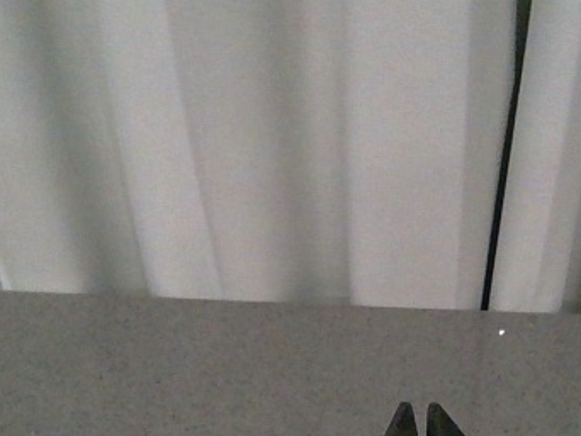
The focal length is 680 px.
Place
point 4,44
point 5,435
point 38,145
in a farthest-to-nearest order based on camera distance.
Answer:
point 38,145
point 4,44
point 5,435

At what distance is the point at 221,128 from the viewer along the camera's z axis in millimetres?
550

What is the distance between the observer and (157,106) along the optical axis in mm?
548

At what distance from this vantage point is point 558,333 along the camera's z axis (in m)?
0.564

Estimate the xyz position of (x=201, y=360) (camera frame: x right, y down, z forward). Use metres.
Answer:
(-0.073, 0.118, 0.560)

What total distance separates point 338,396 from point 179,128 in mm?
245

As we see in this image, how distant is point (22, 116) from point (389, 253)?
32.8 centimetres

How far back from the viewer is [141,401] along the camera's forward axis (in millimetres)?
521

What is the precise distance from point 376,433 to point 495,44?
0.301 meters

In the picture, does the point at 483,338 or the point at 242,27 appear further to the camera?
the point at 483,338

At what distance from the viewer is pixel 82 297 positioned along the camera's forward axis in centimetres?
65.3

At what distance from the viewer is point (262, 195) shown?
58.7cm

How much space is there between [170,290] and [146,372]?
0.388ft

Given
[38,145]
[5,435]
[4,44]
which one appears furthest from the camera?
[38,145]

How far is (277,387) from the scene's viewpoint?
20.64 inches

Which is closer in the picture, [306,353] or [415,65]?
[415,65]

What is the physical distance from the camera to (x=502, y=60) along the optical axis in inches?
20.27

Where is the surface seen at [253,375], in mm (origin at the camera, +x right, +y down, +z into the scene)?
(-29, 127, 538)

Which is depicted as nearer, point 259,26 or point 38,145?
point 259,26

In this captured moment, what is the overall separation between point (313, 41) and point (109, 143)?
21.4 centimetres

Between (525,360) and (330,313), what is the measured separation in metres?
0.176

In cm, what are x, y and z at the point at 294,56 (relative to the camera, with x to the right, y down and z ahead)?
(0.4, -12.6, 54.6)

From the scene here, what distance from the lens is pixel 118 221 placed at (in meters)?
0.668
